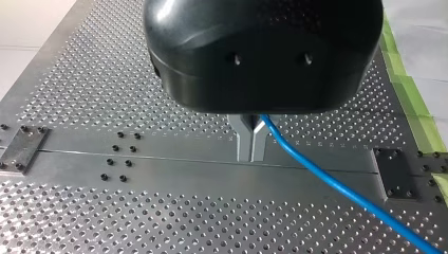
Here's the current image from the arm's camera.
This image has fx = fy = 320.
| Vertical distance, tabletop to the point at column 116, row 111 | 0.0 centimetres |
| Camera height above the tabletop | 43.9 centimetres |
